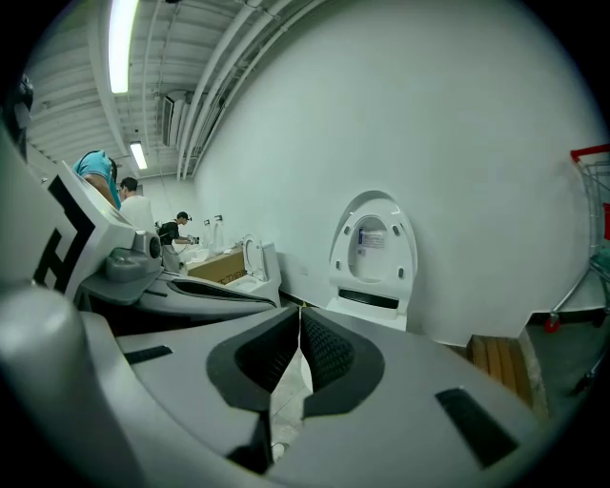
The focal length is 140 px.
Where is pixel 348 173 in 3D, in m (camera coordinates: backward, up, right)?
(-0.781, 0.377, 0.269)

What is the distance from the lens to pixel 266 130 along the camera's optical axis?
3.881ft

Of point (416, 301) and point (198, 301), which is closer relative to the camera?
point (198, 301)

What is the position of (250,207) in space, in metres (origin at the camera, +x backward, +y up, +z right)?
(-1.643, 0.372, -0.617)

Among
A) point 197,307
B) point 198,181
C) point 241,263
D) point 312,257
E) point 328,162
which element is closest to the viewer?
point 197,307

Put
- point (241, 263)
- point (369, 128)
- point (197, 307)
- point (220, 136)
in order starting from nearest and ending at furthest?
point (197, 307) < point (369, 128) < point (241, 263) < point (220, 136)

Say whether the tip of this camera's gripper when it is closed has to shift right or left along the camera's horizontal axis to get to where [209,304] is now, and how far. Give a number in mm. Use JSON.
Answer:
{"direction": "left", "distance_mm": 47}

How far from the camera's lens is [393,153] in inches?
23.01

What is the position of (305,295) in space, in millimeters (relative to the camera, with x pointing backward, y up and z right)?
(-1306, -540, 31)

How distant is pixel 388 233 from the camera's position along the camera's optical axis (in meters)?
0.590

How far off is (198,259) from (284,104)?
1.704 metres

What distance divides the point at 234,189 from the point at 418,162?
1998mm

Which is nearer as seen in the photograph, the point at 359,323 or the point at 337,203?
the point at 359,323

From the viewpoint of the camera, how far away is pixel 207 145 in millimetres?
2399

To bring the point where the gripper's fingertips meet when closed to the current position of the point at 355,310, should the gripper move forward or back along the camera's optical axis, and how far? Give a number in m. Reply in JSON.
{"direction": "forward", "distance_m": 0.547}

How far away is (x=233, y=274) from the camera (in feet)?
4.649

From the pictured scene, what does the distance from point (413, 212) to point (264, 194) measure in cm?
125.8

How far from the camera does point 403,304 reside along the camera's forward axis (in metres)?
0.542

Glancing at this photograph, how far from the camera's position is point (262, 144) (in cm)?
125.8

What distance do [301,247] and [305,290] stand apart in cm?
41.5

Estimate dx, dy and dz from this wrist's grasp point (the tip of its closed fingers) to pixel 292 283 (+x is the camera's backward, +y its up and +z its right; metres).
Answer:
(-1.293, -0.394, -0.093)

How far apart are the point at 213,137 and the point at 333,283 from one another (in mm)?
3184

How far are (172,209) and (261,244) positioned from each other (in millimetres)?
4543

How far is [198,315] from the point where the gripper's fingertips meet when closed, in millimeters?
67

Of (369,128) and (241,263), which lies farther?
(241,263)

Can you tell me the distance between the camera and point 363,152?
2.249 feet

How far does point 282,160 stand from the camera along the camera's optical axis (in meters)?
1.128
